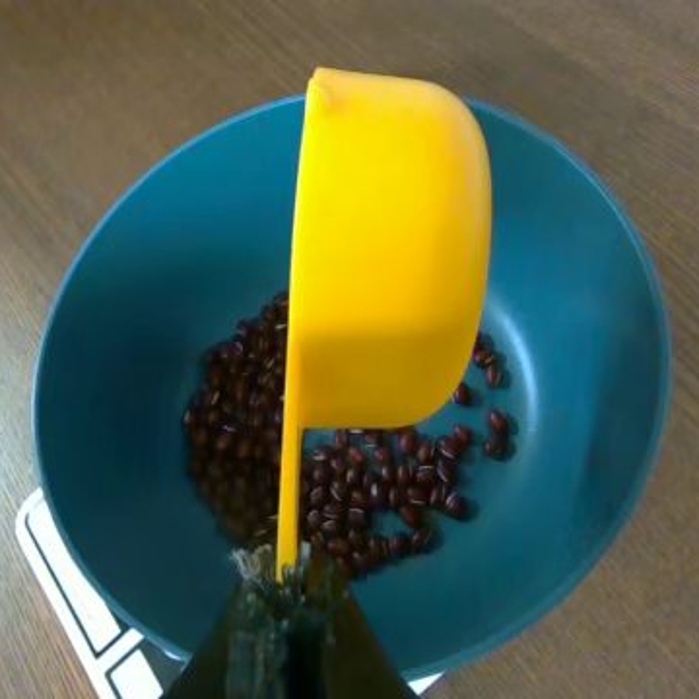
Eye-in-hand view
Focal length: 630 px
[INFO] the scale near (x=131, y=666) offset from fingertips: left 6.2cm, then down 13.0cm, then forward 8.8cm
[INFO] the yellow scoop near (x=393, y=181) gripper-relative location: right 1.5cm, then up 5.4cm, then forward 3.0cm
[INFO] the blue bowl near (x=177, y=270) lateral side vs the fingertips: left
[INFO] the blue bowl near (x=177, y=270) forward distance from tips along the approach axis: 14.4cm
